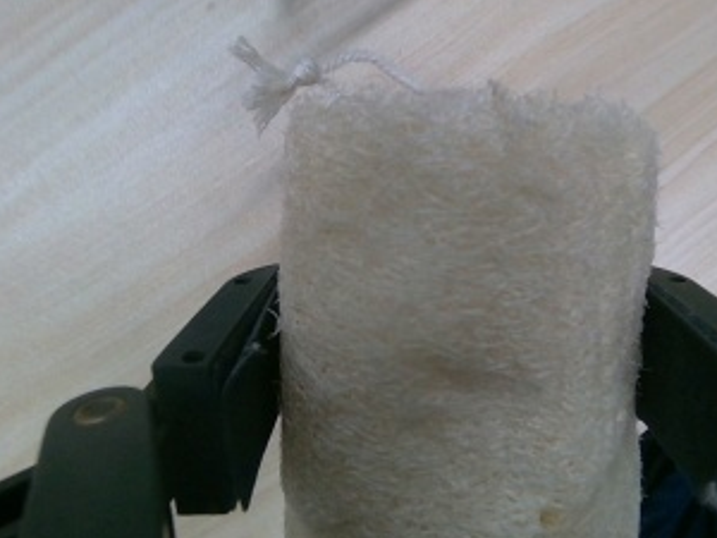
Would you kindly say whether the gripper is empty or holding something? The gripper is holding something between its jaws.
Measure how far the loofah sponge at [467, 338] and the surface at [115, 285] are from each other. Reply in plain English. Straight-line distance, the loofah sponge at [467, 338] to the surface at [115, 285]: 12.7cm.
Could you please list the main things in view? A cream fibrous loofah-like sponge with a knotted string, black gripper jaws, a light wood-grain surface
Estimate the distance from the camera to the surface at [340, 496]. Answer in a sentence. The z-distance from the camera to the surface at [340, 496] is 7.8cm.
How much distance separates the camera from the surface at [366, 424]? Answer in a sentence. The distance between the lens and the surface at [366, 424] is 7.5cm.
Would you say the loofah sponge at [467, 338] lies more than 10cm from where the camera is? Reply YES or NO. NO
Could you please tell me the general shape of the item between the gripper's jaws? Roughly cylindrical, with a flattish end
